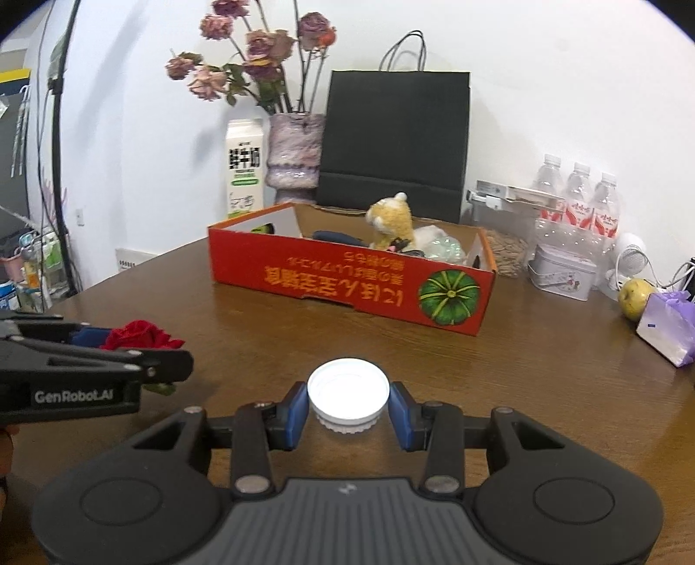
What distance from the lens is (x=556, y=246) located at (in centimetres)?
48.2

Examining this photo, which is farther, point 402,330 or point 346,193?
point 346,193

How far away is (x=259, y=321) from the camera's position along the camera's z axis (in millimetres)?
309

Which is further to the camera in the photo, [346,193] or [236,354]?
[346,193]

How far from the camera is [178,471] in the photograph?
0.179ft

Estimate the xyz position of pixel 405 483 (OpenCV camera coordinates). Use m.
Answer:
(0.011, 0.033, 0.056)

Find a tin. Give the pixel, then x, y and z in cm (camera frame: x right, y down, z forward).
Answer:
[560,272], at (33.3, -6.5, 42.6)

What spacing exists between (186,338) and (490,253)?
1.071 feet

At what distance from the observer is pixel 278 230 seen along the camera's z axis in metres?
0.50

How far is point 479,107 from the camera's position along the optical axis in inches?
18.85

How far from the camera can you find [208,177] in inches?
29.82

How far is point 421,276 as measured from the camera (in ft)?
0.98

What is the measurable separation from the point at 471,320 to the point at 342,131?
399mm

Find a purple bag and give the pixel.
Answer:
(671,326)

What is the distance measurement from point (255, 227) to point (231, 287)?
0.11 m

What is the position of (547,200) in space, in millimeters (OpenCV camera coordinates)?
(296, -169, 395)

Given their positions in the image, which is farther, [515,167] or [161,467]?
[515,167]

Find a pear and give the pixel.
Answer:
(634,296)

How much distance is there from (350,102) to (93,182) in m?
1.21

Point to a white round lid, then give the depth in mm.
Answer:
(348, 393), 138 mm

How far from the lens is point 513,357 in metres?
0.28
